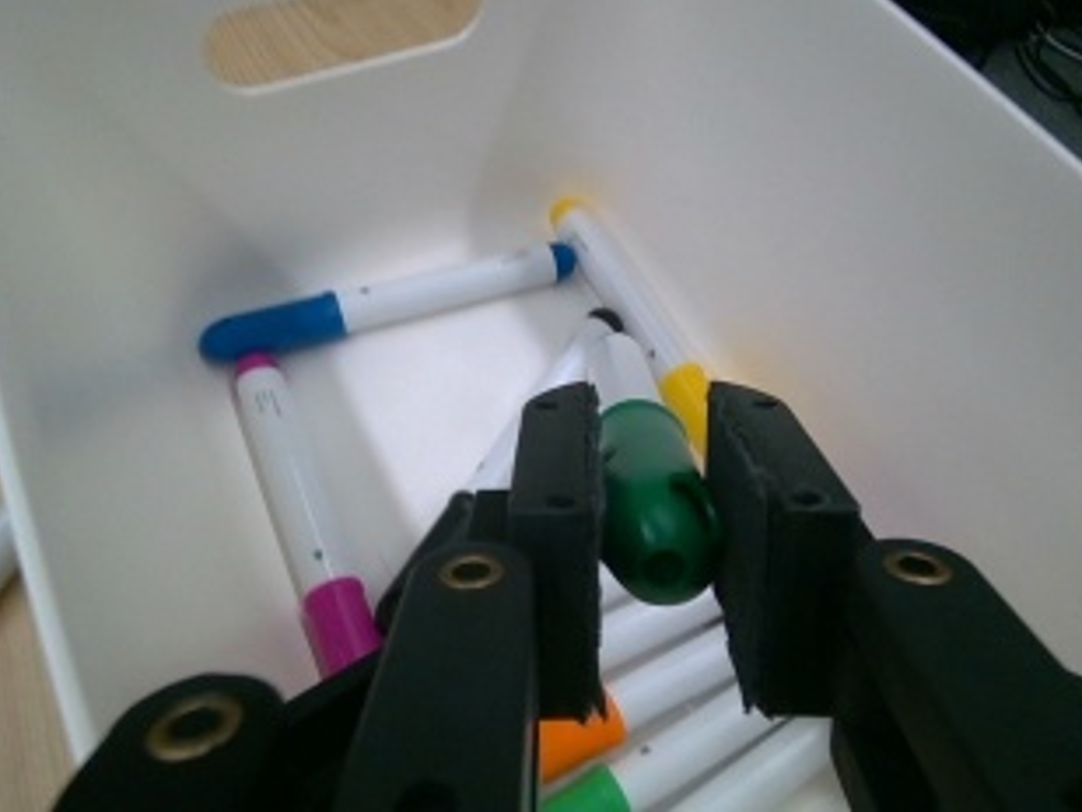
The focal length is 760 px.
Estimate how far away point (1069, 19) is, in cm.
164.2
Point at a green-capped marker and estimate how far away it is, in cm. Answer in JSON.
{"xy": [663, 533], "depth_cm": 8.9}
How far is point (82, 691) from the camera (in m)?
0.079
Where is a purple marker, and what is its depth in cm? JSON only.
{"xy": [323, 558], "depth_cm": 22.7}
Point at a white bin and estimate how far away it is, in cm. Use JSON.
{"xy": [1066, 418], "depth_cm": 17.1}
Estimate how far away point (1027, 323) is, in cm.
17.0
